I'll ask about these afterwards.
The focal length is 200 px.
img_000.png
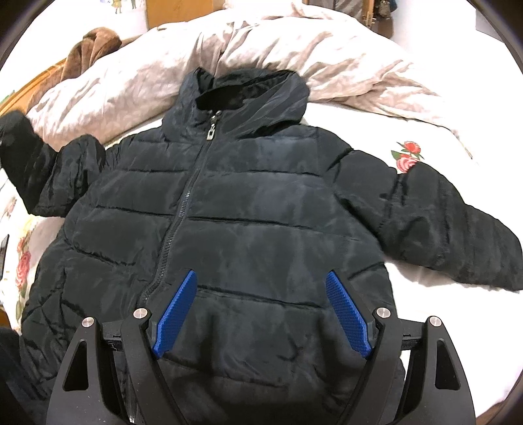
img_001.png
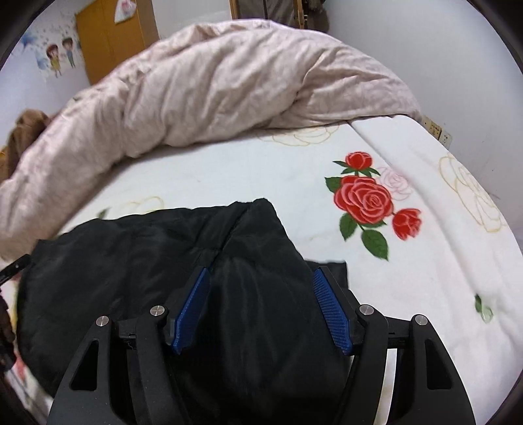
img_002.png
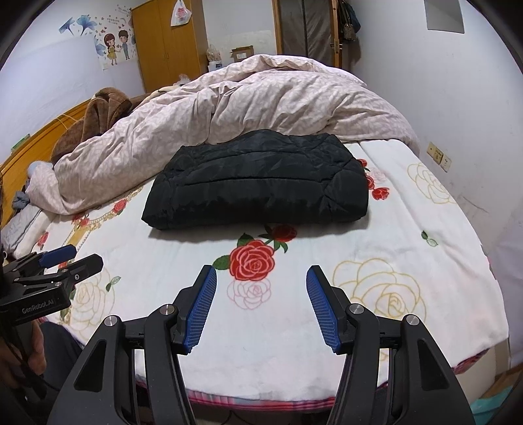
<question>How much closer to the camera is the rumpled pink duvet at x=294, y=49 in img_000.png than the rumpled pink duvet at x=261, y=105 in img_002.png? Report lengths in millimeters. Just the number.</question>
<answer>241</answer>
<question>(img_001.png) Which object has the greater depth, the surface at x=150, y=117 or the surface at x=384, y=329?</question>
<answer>surface at x=150, y=117</answer>
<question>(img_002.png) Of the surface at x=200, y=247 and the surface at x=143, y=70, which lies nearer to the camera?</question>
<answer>surface at x=200, y=247</answer>
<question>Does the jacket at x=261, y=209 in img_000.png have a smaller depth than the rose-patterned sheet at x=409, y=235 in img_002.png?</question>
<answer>yes</answer>
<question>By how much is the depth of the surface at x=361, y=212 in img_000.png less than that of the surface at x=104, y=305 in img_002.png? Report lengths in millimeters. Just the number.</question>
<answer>99</answer>
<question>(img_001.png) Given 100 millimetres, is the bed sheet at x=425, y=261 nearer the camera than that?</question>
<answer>no</answer>
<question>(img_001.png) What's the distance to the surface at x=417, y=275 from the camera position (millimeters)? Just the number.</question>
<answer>171</answer>
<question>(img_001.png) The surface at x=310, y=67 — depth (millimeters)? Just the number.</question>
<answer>310</answer>
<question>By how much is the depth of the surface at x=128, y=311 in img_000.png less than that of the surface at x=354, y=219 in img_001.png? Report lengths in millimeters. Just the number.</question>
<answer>90</answer>
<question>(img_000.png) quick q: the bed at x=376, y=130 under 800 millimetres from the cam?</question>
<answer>yes</answer>
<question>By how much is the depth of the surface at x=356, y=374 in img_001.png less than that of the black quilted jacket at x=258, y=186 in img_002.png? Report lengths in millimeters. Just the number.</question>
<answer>319</answer>
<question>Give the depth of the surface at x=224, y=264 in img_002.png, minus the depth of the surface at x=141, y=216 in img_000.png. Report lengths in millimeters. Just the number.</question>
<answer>143</answer>
